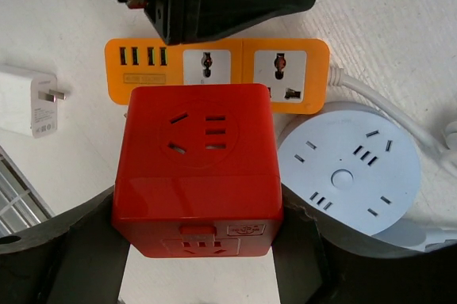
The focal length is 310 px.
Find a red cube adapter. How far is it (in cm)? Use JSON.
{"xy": [198, 184], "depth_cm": 10.7}
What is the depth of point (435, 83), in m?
0.213
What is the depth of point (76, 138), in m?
0.293
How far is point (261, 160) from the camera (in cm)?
11.1
